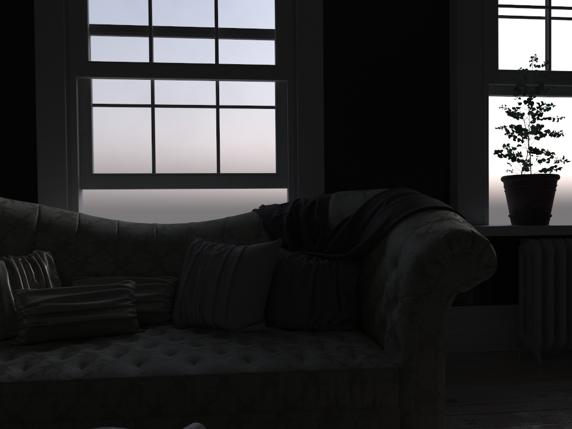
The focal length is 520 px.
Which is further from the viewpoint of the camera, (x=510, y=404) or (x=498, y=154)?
(x=498, y=154)

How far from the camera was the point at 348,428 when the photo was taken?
1.93 meters

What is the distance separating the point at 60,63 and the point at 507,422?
10.7 feet

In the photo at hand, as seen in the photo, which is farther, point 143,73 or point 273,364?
point 143,73

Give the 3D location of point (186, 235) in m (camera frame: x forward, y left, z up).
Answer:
(2.90, 0.56, -0.12)

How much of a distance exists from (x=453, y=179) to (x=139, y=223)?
2.15 metres

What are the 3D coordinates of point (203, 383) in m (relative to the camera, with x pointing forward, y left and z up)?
(1.89, 0.30, -0.62)

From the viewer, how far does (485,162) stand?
3.61m

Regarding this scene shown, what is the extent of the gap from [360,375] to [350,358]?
10 centimetres

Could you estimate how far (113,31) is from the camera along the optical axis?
3385mm

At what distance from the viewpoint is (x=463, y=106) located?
357 cm

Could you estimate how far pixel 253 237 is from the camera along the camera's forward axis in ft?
9.40

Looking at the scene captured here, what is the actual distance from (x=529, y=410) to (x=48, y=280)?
2.48m

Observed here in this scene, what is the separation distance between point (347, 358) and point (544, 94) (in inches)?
108

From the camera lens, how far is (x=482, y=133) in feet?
11.9

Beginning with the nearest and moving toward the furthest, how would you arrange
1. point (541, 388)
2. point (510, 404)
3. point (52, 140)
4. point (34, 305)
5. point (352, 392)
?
point (352, 392) < point (34, 305) < point (510, 404) < point (541, 388) < point (52, 140)

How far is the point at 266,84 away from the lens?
3540mm

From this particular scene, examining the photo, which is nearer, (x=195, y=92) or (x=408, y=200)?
(x=408, y=200)

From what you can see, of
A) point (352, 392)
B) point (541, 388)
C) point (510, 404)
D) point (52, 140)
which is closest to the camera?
point (352, 392)

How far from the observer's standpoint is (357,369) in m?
1.95

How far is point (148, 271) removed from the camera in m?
2.79

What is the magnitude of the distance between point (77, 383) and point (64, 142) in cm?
191

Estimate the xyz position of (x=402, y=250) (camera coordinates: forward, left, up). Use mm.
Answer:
(2142, -484, -151)
